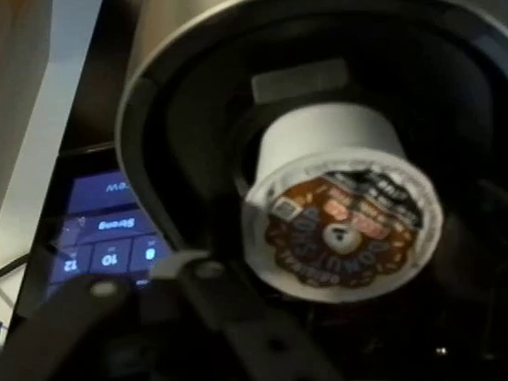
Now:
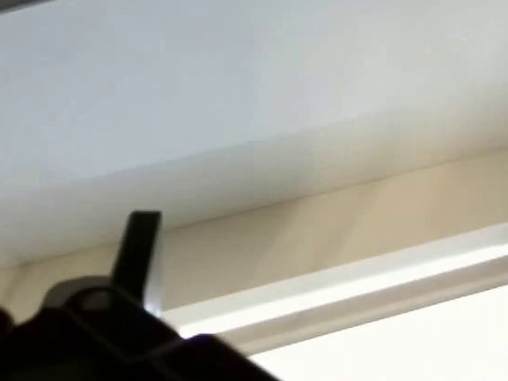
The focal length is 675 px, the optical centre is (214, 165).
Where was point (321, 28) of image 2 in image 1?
out of view
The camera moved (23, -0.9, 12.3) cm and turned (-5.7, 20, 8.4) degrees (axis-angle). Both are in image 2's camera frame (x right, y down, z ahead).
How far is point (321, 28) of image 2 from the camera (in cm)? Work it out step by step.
Same point in image 1: out of view, so can't triangulate
Depth: about 62.0 cm
